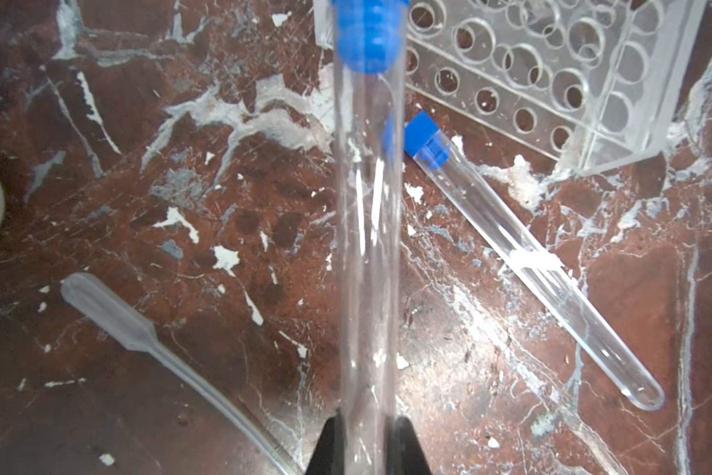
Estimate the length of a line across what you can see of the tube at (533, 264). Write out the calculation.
Real size ≈ 1.8 cm
Opposite edges: (519, 278), (548, 252)
Size in pixels = √((548 − 519)² + (278 − 252)²) = 39 px
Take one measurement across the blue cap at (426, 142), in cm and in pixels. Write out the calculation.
Real size ≈ 1.5 cm
Opposite edges: (412, 157), (439, 130)
Size in pixels = √((439 − 412)² + (157 − 130)²) = 38 px
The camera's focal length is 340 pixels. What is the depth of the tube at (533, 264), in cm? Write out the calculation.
Depth = focal length × real size ÷ size in pixels = 340 × 1.8 ÷ 39 = 15.7 cm
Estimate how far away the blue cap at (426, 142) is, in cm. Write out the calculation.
Depth = focal length × real size ÷ size in pixels = 340 × 1.5 ÷ 38 = 13.4 cm
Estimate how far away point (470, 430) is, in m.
0.147
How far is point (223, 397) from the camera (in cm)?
13.3
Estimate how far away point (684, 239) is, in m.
0.163
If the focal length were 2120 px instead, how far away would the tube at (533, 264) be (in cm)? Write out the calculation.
Depth = focal length × real size ÷ size in pixels = 2120 × 1.8 ÷ 39 = 97.8 cm
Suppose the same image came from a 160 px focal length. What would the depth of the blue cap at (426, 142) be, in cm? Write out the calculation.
Depth = focal length × real size ÷ size in pixels = 160 × 1.5 ÷ 38 = 6.3 cm
